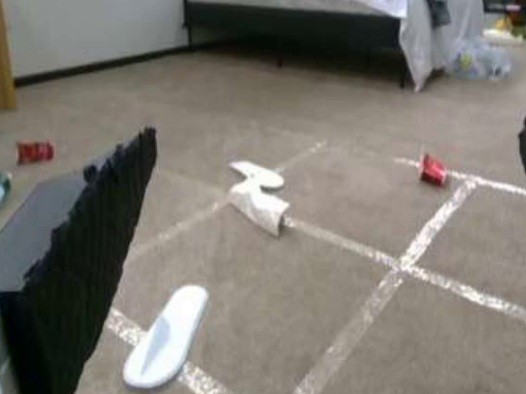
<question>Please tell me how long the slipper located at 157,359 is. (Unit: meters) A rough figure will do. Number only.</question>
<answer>0.26</answer>
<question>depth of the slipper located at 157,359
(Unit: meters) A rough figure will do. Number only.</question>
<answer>0.86</answer>
